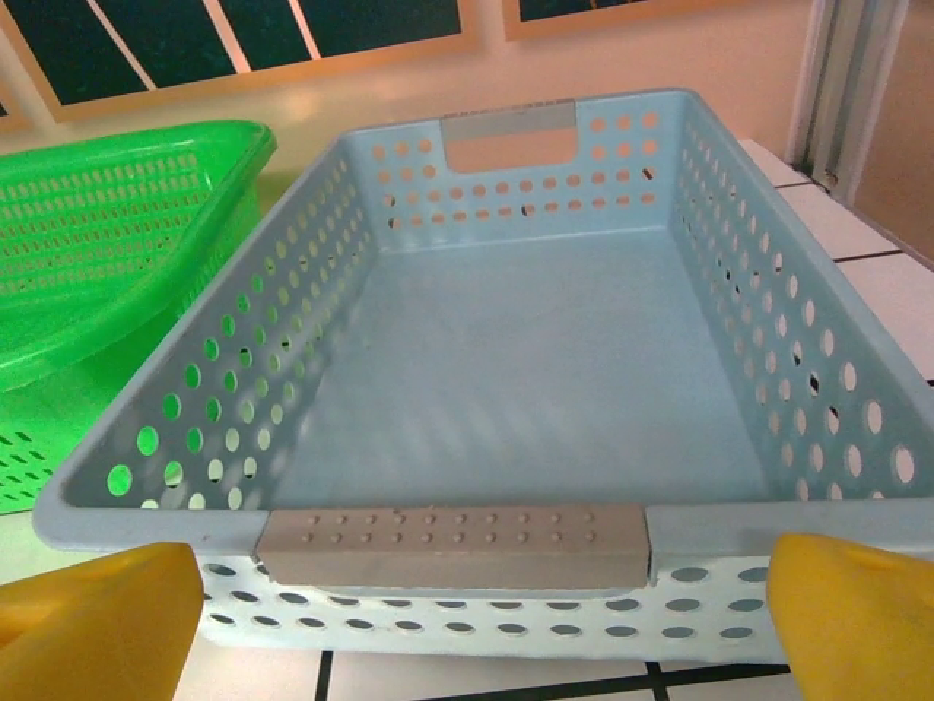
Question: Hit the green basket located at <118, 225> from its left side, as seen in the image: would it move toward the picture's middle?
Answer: Yes

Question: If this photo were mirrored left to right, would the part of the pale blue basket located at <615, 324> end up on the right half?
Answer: No

